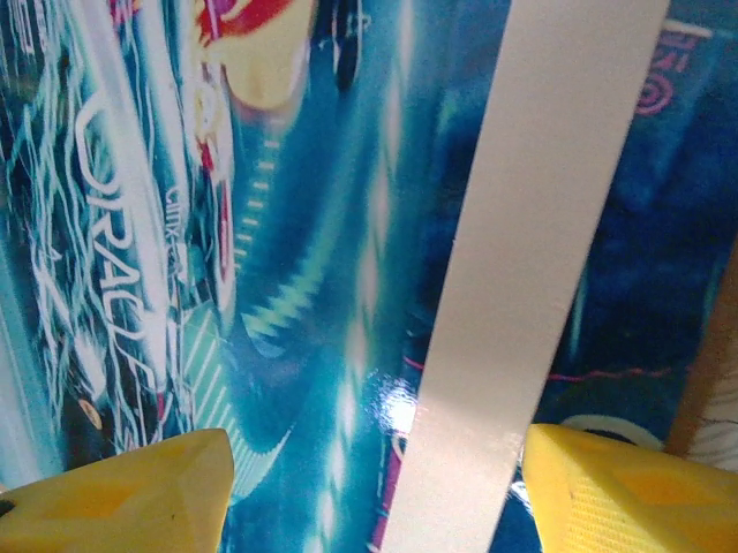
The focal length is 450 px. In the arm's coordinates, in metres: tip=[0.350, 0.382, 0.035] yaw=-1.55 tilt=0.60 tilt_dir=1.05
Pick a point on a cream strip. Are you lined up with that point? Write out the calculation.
Cream strip: at (519, 288)
Spot straight below the gripper: (408, 419)
Offset right in the picture ≈ 0.025 m
Offset up in the picture ≈ 0.033 m
Picture right, in the arm's axes = (cos(yaw), sin(yaw)) = (cos(-1.55), sin(-1.55)) = (0.021, -1.000)
Picture up, in the arm's axes = (-sin(yaw), cos(yaw)) = (1.000, 0.021)
Move = offset right × picture right + offset up × picture up = 0.025 × (0.021, -1.000) + 0.033 × (1.000, 0.021) = (0.034, -0.024) m
New position = tip + move = (0.350, 0.382) + (0.034, -0.024) = (0.384, 0.358) m
Distance to move = √(0.034² + (-0.024)²) = 0.042 m
Lined up (within 0.02 m)? 0.042 ≥ 0.02, so no
